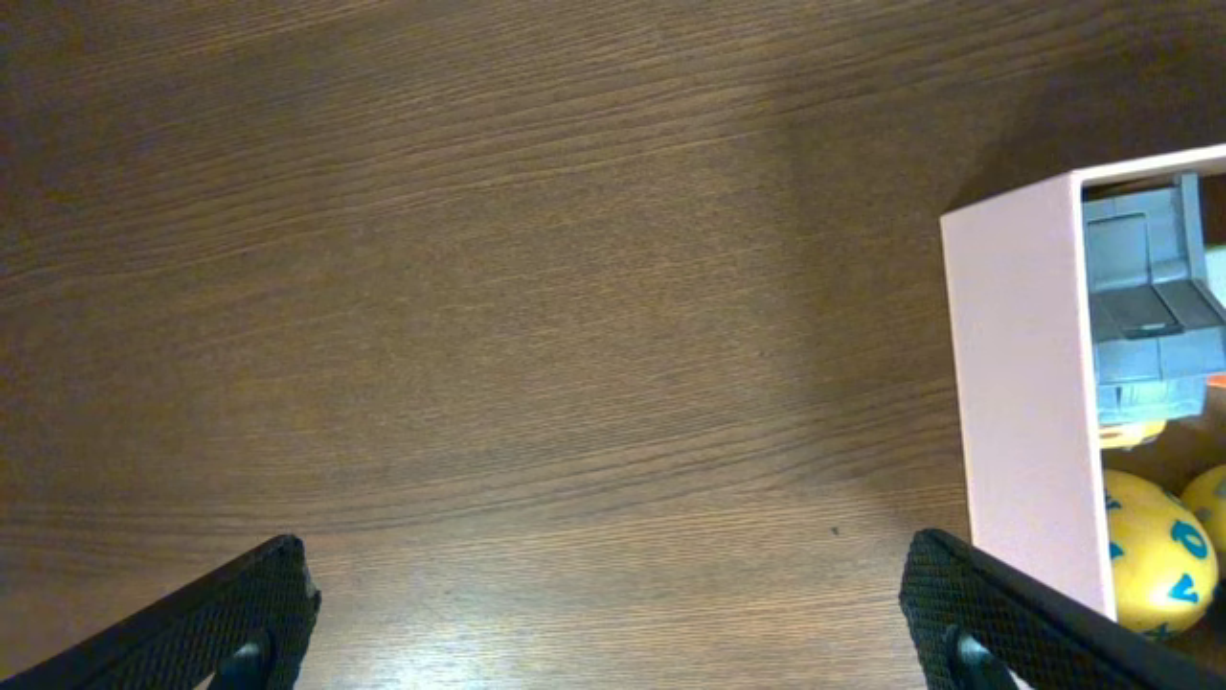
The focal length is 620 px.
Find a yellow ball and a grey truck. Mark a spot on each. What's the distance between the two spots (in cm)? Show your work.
Yellow ball: at (1150, 556), depth ≈ 22.6 cm
Grey truck: at (1150, 305), depth ≈ 20.7 cm
Difference across the image ≈ 9.2 cm
Depth difference = 22.6 − 20.7 = 1.9 cm
Straight-line distance = √(difference across the image² + depth difference²) = √(9.2² + 1.9²) = 9.4 cm
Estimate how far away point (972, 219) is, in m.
0.253
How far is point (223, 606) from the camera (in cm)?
7.4
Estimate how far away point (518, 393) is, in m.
0.321
